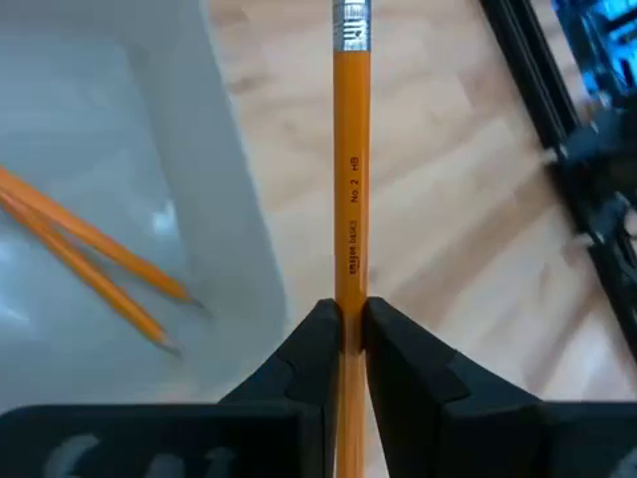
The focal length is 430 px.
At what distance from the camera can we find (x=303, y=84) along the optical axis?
307 millimetres

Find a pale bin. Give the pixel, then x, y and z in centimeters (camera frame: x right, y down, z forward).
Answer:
(240, 199), at (-3.3, -1.6, 18.0)

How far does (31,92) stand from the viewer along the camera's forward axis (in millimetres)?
204

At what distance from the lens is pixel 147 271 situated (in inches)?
8.28

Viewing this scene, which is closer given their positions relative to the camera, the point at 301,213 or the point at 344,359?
the point at 344,359

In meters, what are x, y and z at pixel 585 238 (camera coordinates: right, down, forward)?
(0.305, -0.001, 0.493)

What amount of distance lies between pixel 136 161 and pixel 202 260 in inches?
2.55

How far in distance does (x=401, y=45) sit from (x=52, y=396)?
362 mm

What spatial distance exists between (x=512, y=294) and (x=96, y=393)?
0.354 meters

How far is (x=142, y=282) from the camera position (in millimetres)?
216

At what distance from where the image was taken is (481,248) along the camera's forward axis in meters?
0.389

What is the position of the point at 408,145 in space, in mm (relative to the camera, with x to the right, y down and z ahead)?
(74, -77, 358)

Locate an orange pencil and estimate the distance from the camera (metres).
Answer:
(348,174), 0.093 metres

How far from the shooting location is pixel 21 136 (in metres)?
0.199

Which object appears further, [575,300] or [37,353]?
[575,300]

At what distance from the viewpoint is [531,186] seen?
0.461 m

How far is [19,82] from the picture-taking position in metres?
0.202

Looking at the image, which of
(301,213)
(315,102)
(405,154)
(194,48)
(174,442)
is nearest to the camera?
(174,442)

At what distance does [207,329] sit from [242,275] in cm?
6.0
